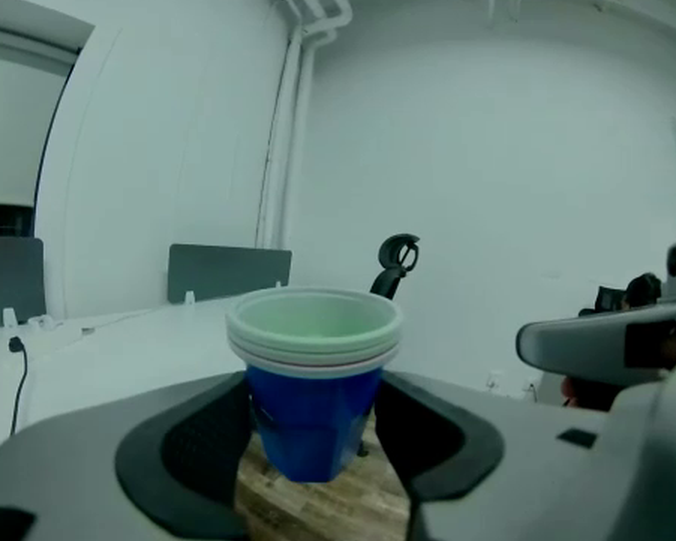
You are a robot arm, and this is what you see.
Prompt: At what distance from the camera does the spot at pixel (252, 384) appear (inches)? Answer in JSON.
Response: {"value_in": 3.0}

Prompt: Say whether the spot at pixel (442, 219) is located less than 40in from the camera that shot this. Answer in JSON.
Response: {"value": false}

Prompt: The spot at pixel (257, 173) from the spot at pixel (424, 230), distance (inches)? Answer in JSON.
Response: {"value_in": 42.0}

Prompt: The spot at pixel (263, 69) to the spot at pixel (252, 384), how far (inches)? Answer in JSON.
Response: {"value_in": 66.0}

